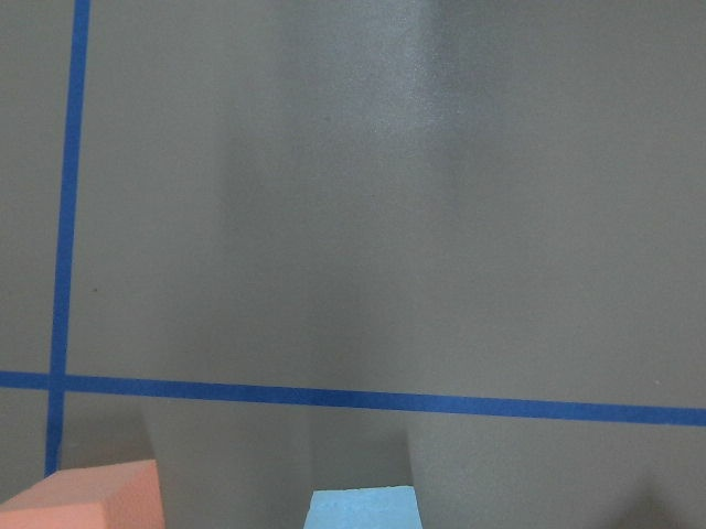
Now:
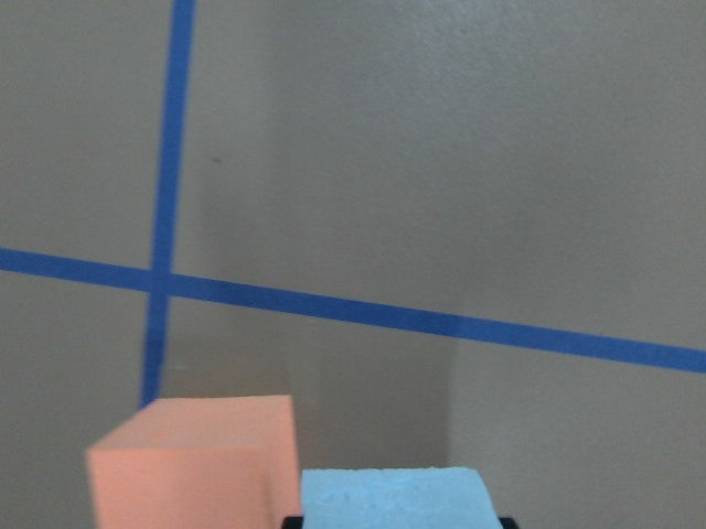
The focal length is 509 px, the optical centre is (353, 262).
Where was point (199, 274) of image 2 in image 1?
[84, 374]
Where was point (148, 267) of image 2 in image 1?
[47, 371]
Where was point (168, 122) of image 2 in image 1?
[57, 266]
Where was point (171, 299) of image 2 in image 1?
[66, 394]
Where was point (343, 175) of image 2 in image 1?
[184, 295]
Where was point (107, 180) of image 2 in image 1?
[16, 309]
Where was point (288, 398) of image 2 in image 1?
[153, 461]
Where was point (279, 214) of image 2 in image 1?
[140, 326]
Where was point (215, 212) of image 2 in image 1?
[94, 327]
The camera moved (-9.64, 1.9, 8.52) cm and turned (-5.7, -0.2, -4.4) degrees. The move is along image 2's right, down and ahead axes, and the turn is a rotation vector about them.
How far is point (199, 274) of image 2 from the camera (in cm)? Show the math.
Same point in image 1: (84, 374)
Lens distortion: small
Corrected for the turn = (84, 374) rotated by (5.7, 0.2, 4.4) degrees = (84, 301)
Disparity in x = 84 - 199 = -115 px
Pixels from centre = 84 - 353 = -269 px
Depth = (focal length · move right - pixels from centre · move ahead) / disparity = (509 · (-9.64) - (-269) · 8.52) / (-115) = (-4906.76 - (-2291.88)) / (-115) = -2614.88 / (-115) = 22.7 cm
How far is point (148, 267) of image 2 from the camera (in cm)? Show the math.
Same point in image 1: (47, 371)
Lens distortion: small
Corrected for the turn = (47, 371) rotated by (5.7, 0.2, 4.4) degrees = (48, 296)
Disparity in x = 48 - 148 = -100 px
Pixels from centre = 48 - 353 = -305 px
Depth = (focal length · move right - pixels from centre · move ahead) / disparity = (509 · (-9.64) - (-305) · 8.52) / (-100) = (-4906.76 - (-2598.6)) / (-100) = -2308.16 / (-100) = 23.1 cm
